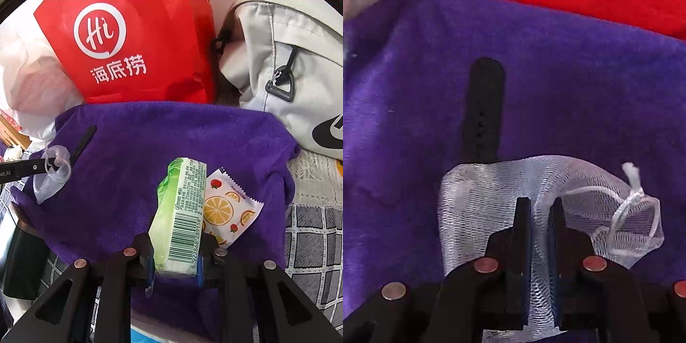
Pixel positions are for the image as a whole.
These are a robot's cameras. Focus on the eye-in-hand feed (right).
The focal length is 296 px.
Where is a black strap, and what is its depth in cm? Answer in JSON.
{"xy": [483, 110], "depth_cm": 16.9}
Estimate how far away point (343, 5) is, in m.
0.119
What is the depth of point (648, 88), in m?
0.206
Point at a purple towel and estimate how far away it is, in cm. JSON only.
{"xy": [589, 105], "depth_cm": 18.9}
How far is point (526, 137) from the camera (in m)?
0.171
